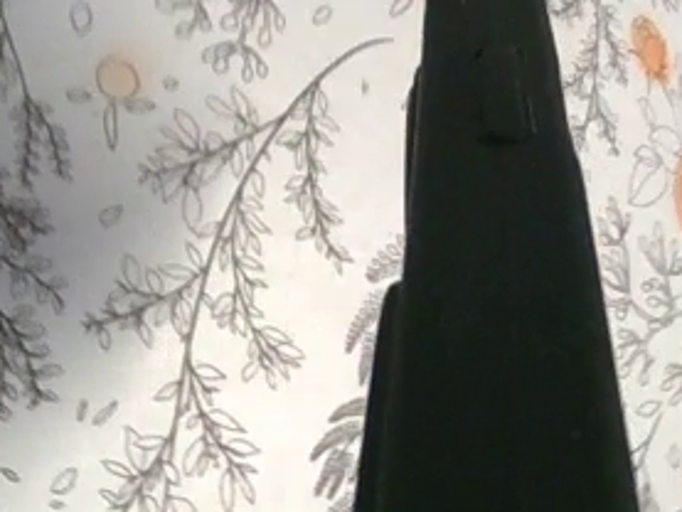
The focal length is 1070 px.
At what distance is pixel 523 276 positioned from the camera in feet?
0.238

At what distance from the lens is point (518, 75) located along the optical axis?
0.091 metres

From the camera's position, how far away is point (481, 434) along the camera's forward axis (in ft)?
0.208

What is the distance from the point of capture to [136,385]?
0.681 ft

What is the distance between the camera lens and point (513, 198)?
0.079 meters

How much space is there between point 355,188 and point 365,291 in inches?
0.96

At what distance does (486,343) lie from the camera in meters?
0.068

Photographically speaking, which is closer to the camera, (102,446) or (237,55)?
(102,446)

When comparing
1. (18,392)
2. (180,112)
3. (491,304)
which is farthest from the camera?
(180,112)

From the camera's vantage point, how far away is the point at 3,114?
0.202 meters

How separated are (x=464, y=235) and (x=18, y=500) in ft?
0.451

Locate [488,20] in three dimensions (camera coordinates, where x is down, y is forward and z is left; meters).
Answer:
(-0.022, 0.099, -0.014)

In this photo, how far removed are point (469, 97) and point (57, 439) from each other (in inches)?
5.17

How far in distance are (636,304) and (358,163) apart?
0.349 feet

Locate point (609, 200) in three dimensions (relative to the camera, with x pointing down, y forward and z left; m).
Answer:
(-0.016, 0.310, -0.080)

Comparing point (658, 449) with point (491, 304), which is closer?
point (491, 304)

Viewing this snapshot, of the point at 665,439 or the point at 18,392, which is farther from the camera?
the point at 665,439

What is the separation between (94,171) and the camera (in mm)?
211

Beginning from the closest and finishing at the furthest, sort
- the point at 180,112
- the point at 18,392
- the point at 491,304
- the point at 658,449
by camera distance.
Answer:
the point at 491,304, the point at 18,392, the point at 180,112, the point at 658,449

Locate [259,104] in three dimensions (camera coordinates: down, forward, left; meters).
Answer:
(-0.034, 0.238, 0.017)

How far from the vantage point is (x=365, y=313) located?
0.245 metres

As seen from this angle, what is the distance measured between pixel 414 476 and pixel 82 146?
16.1 cm
